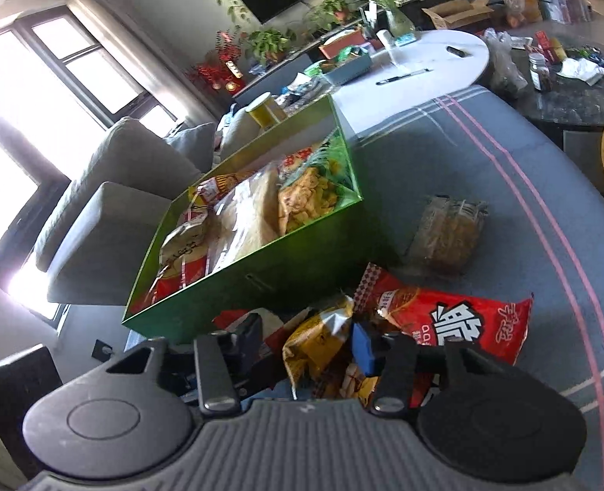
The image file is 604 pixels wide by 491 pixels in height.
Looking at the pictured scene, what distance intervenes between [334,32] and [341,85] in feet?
4.146

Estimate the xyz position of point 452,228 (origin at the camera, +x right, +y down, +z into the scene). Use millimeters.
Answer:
(84, -10, 146)

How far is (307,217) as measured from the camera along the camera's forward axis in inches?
7.16

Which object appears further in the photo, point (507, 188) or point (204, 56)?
point (204, 56)

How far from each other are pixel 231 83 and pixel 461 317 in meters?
2.155

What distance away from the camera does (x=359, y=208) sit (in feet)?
0.463

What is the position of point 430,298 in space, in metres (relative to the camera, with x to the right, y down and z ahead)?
(0.063, 0.026, 0.129)

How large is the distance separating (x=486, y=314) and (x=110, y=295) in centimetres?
79.8

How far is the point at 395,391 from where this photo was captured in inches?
2.33

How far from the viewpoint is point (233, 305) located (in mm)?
203

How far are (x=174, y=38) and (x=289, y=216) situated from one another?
7.622 ft

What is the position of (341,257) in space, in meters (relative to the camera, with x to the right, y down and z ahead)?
(0.023, 0.007, 0.167)

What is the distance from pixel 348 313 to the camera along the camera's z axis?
0.138 meters

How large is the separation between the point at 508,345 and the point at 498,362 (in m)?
0.042

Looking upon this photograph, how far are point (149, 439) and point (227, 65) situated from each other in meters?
2.148

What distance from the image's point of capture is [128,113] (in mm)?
1476

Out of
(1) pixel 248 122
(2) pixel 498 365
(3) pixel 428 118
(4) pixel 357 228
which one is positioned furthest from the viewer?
(1) pixel 248 122

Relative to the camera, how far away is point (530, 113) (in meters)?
0.370

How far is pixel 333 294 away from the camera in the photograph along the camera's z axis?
0.193 metres

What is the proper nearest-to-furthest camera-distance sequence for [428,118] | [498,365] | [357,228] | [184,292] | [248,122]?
[498,365]
[357,228]
[184,292]
[428,118]
[248,122]

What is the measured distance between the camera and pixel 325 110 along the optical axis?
280 millimetres

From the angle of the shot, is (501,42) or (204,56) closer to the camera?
(501,42)

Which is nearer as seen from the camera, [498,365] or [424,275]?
[498,365]
